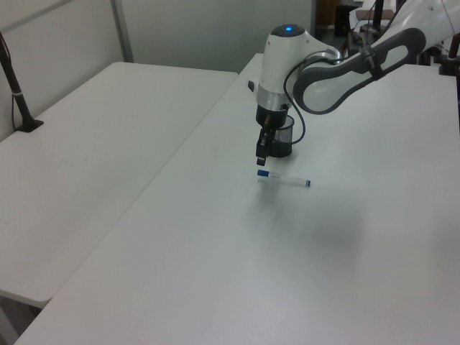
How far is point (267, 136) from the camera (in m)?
1.051
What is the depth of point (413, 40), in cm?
79.3
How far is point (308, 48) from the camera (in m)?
0.914
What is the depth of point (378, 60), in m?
0.814
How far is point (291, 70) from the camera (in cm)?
93.2
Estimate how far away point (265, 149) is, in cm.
104.1
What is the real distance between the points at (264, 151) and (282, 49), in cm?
25.2
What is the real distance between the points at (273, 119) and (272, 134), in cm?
5.6
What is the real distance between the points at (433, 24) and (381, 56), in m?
0.105
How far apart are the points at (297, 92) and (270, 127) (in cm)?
16.9
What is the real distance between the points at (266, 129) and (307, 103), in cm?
18.4
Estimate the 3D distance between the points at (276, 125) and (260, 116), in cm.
4.2
